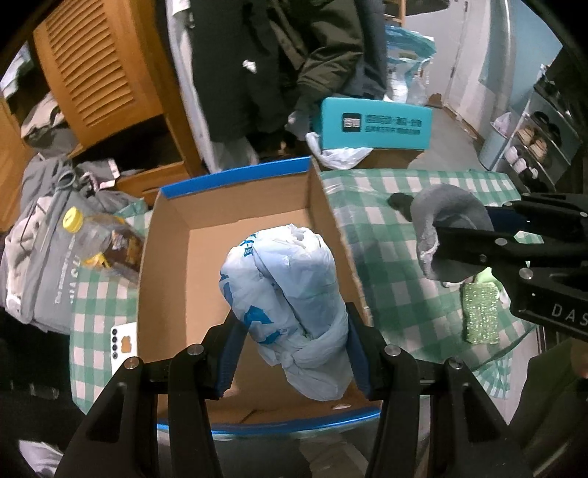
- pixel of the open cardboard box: column 235, row 220
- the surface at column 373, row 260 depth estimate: 32 centimetres
